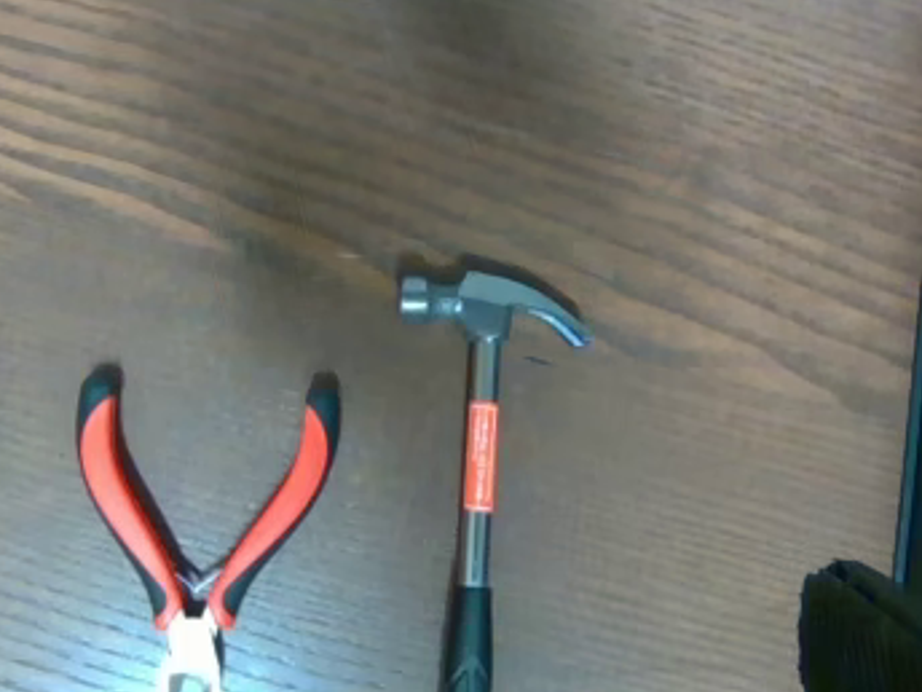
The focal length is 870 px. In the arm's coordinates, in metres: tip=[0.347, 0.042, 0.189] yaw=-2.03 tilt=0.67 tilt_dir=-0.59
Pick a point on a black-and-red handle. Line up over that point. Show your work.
Black-and-red handle: at (293, 497)
Spot straight below the gripper: (320, 519)
Offset right in the image ≈ -0.009 m
Offset up in the image ≈ 0.008 m
Image right, in the arm's axes = (cos(yaw), sin(yaw)) = (cos(-2.03), sin(-2.03)) = (-0.443, -0.896)
Image up, in the arm's axes = (-sin(yaw), cos(yaw)) = (0.896, -0.443)
Move = offset right × image right + offset up × image up = -0.009 × (-0.443, -0.896) + 0.008 × (0.896, -0.443) = (0.011, 0.005) m
New position = tip + move = (0.347, 0.042) + (0.011, 0.005) = (0.358, 0.047) m
Length of the move = √(0.011² + 0.005²) = 0.012 m
Lined up to begin with (within 0.02 m)? 0.012 < 0.02, so yes
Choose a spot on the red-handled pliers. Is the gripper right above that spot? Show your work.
Red-handled pliers: at (194, 596)
Spot straight below the gripper: (320, 519)
Offset right in the image ≈ -0.039 m
Offset up in the image ≈ -0.024 m
Image right, in the arm's axes = (cos(yaw), sin(yaw)) = (cos(-2.03), sin(-2.03)) = (-0.443, -0.896)
Image up, in the arm's axes = (-sin(yaw), cos(yaw)) = (0.896, -0.443)
Move = offset right × image right + offset up × image up = -0.039 × (-0.443, -0.896) + (-0.024) × (0.896, -0.443) = (-0.004, 0.046) m
New position = tip + move = (0.347, 0.042) + (-0.004, 0.046) = (0.343, 0.088) m
Length of the move = √((-0.004)² + 0.046²) = 0.046 m
Lined up (within 0.02 m)? 0.046 ≥ 0.02, so no
